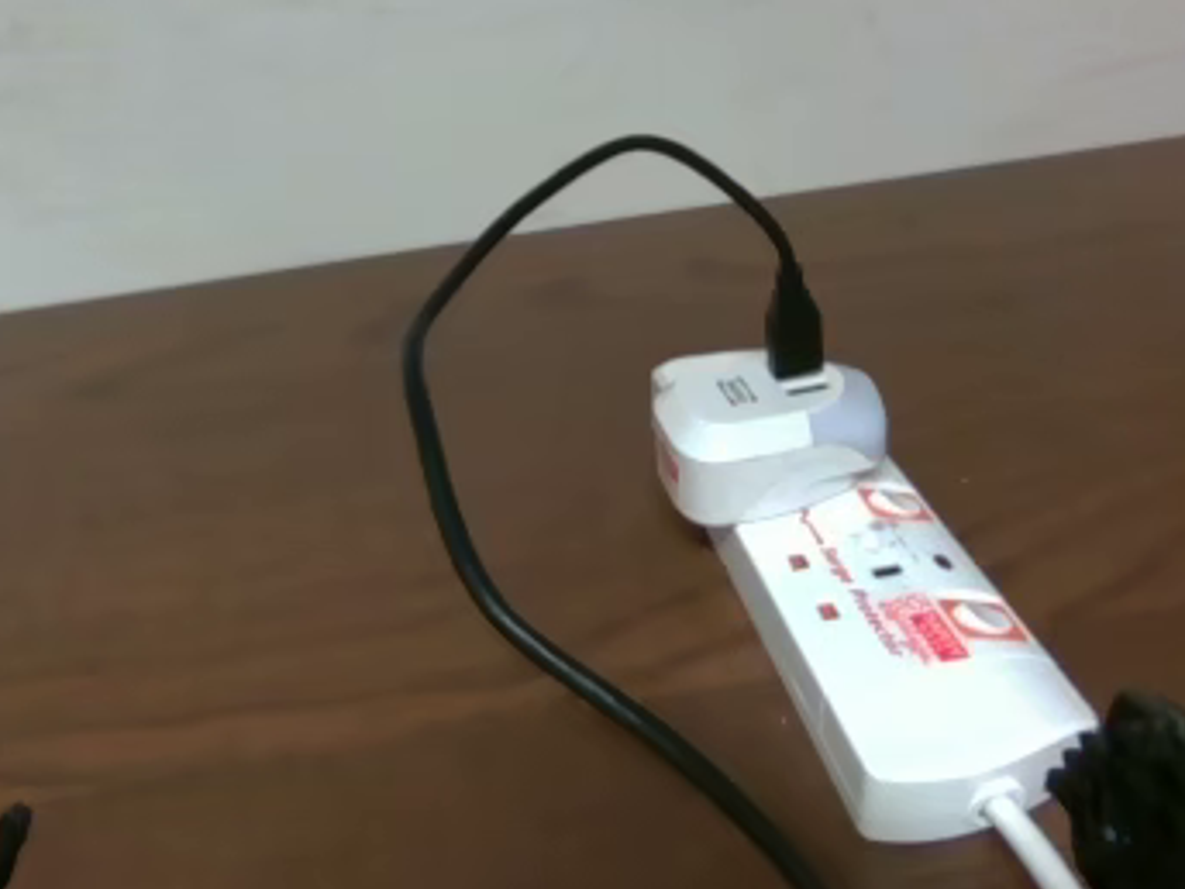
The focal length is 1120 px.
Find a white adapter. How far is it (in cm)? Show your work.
Pixel: (769, 442)
Endpoints: (660, 445), (886, 423)
Span in the image = sqrt((886 - 660)^2 + (445 - 423)^2) = 227 px
True span ≈ 7.0 cm
Depth = focal length * true span / span in the image = 1120 * 7.0 / 227 = 34.5 cm
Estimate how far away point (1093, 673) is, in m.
0.311
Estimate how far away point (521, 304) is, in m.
0.545
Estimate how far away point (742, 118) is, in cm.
61.1
